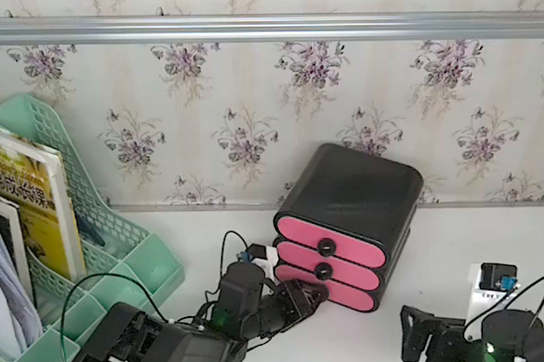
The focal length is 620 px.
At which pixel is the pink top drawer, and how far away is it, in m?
(371, 252), 0.945 m
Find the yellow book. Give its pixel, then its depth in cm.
(33, 177), 94.0 cm
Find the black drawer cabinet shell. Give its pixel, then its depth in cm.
(369, 200), 101.6 cm
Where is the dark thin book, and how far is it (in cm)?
(6, 214), 92.9 cm
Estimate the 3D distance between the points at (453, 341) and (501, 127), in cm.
60.8
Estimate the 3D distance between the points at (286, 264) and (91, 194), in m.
0.368
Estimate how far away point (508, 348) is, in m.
0.581
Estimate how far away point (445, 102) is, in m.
1.103
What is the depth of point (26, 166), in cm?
92.6
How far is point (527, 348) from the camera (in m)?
0.567
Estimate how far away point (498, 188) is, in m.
1.256
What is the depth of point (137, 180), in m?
1.224
